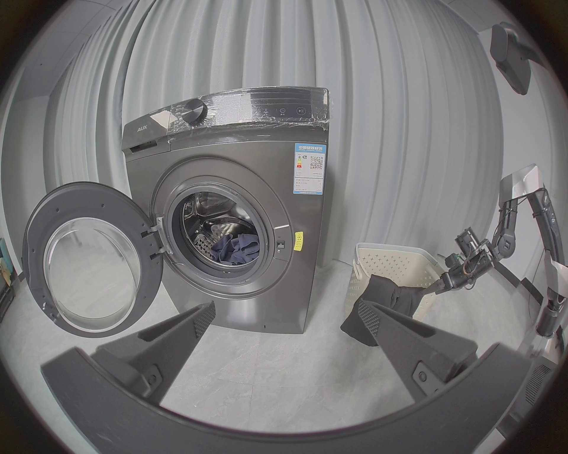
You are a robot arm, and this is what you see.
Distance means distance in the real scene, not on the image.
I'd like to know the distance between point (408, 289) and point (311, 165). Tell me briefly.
Point (408, 289) and point (311, 165) are 50.1 centimeters apart.
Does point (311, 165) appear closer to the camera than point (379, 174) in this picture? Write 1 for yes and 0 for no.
1
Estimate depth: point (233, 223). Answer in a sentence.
Seen from the camera, point (233, 223) lies at a depth of 72.1 centimeters.
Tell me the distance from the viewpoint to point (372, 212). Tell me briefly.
In camera coordinates, point (372, 212) has a depth of 91.6 centimeters.
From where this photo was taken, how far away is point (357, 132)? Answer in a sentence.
Relative to the camera, point (357, 132) sits at a depth of 72.9 centimeters.
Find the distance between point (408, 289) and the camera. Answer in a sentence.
From where the picture was taken, point (408, 289) is about 40.1 centimeters away.
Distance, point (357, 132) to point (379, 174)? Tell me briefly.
The 3D distance between point (357, 132) and point (379, 174) comes to 26.3 centimeters.
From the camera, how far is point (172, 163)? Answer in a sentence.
From the look of it, point (172, 163) is 32.0 centimeters from the camera.
